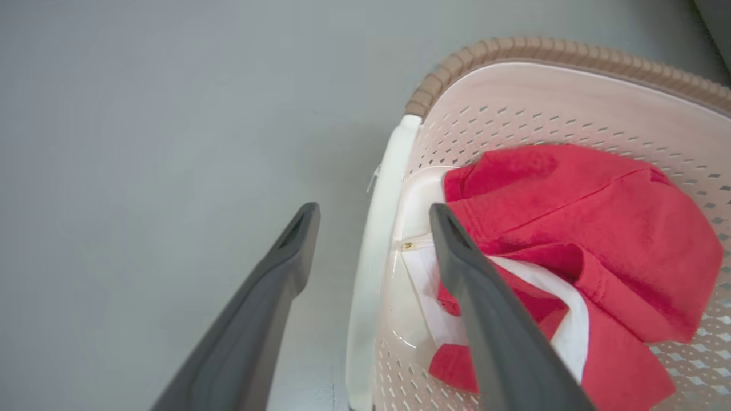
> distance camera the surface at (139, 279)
about 22.1 cm
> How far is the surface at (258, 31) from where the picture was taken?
about 27.0 cm
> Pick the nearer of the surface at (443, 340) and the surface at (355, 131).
the surface at (443, 340)
